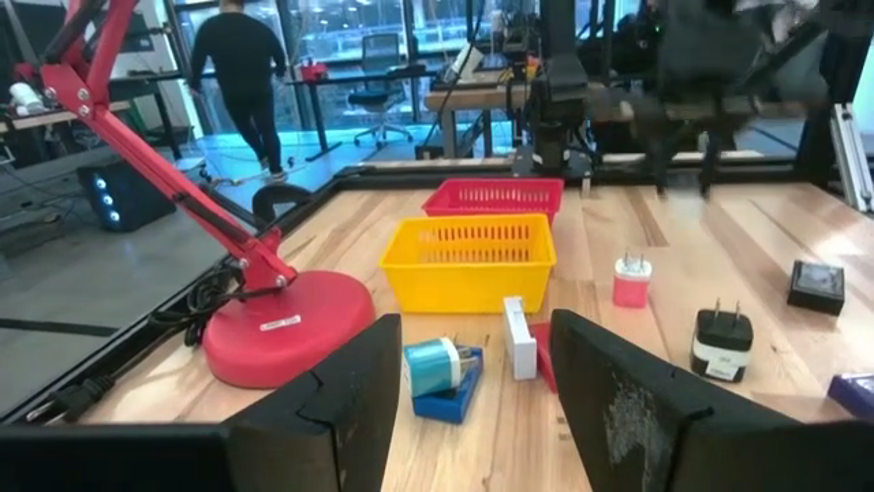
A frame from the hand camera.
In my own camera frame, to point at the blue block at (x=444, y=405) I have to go down.
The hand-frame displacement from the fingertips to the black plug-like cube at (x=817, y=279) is 312 mm right, 96 mm down and 248 mm forward.
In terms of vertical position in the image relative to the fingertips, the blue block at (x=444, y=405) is further down.
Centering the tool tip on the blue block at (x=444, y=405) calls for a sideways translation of 8 mm left.
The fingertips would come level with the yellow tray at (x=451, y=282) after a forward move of 254 mm.
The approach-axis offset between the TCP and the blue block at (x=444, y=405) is 141 mm.
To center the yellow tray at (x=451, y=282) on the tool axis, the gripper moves 1 mm left and 101 mm down.
